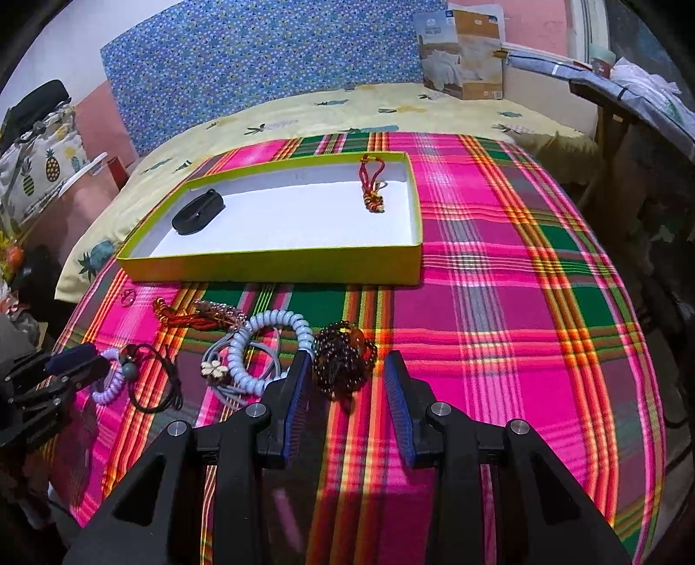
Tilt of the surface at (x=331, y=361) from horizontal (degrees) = 21
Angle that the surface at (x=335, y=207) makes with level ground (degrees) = 1
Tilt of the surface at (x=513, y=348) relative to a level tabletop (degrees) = 0
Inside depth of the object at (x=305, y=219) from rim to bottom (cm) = 3
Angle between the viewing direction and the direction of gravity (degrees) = 42
